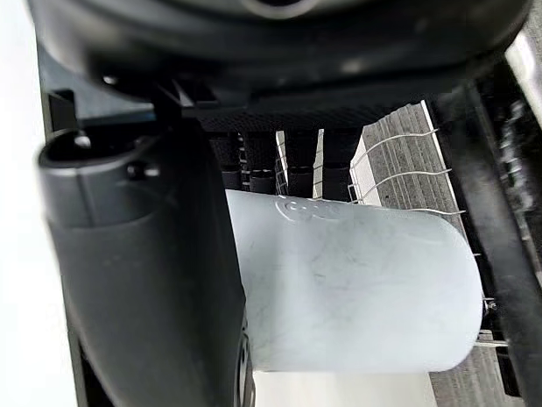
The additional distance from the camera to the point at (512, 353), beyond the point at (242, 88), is 55 mm.
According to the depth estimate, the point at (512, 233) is 105 mm from the camera.
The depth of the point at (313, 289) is 89 mm.
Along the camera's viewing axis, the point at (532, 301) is 100 mm out.
